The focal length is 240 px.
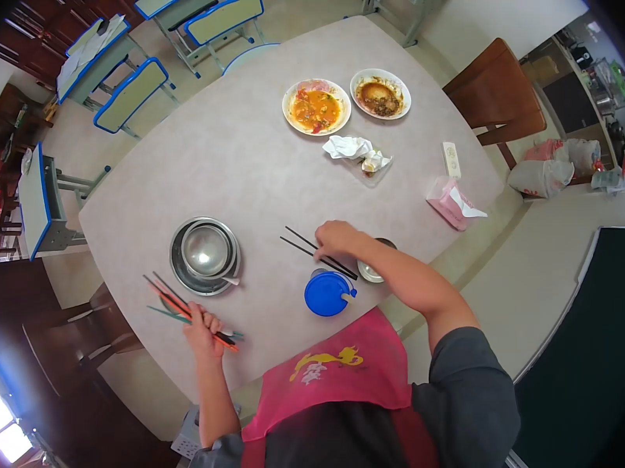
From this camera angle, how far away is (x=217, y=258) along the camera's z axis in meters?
0.57

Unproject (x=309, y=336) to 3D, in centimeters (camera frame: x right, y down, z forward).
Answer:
(-0.8, 29.0, 63.9)

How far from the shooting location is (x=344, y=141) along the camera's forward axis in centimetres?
59.6

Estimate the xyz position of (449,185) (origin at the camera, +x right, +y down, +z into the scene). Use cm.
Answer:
(38.1, -13.7, 58.1)

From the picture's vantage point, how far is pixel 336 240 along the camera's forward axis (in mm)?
505

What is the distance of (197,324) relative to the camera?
1.338ft

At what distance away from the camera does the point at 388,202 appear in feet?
2.11

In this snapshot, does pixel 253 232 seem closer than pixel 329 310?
No

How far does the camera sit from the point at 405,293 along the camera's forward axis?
401 mm

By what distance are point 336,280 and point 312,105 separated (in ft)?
1.63

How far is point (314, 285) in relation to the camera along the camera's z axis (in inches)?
17.81

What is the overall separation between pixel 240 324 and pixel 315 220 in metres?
0.36

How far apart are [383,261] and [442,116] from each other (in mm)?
573

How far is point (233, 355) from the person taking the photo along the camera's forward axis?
62.7 centimetres

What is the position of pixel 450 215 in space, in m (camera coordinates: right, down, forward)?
(0.400, -0.054, 0.613)

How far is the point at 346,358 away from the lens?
41.2 cm

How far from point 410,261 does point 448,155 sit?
432 mm

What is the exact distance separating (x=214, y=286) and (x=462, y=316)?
1.889 feet

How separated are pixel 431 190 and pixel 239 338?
662mm

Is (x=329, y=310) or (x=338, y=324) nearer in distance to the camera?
(x=329, y=310)

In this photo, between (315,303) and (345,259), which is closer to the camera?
(315,303)
